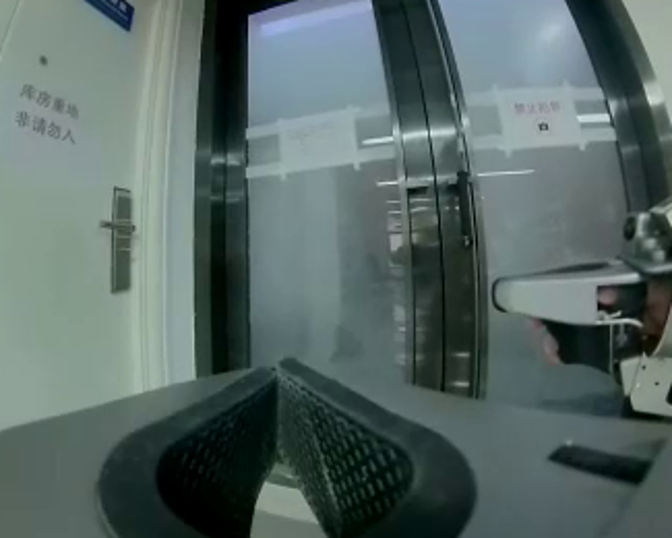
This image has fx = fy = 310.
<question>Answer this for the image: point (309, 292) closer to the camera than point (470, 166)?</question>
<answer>No</answer>
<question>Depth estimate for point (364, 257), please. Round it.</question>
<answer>115 centimetres</answer>
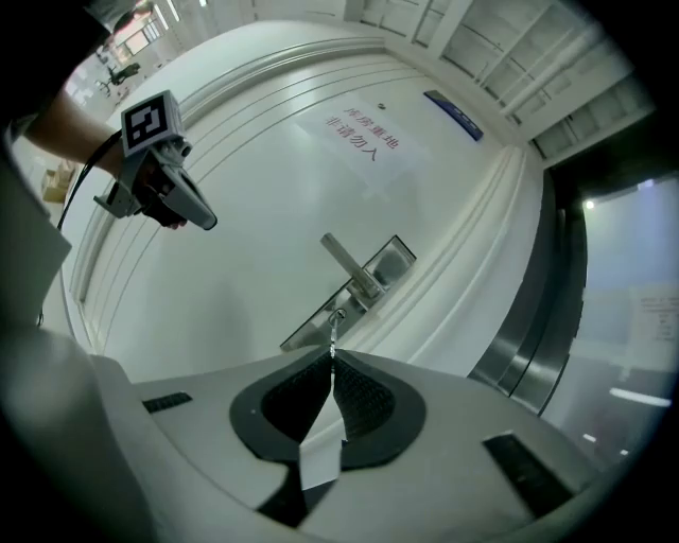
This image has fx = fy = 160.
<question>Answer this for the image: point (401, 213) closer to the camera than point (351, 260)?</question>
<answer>No</answer>
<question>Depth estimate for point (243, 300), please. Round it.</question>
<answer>29 centimetres</answer>
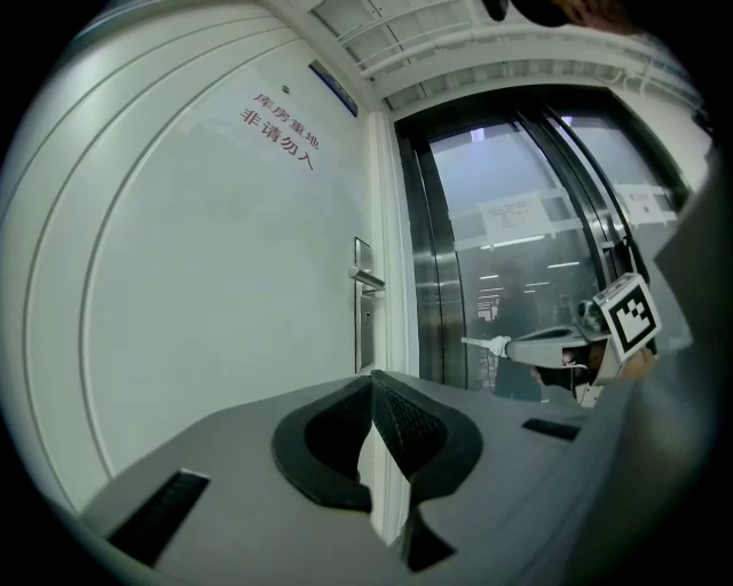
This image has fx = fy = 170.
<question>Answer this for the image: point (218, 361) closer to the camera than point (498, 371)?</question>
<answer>Yes</answer>
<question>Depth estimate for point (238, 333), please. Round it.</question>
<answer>18 centimetres</answer>
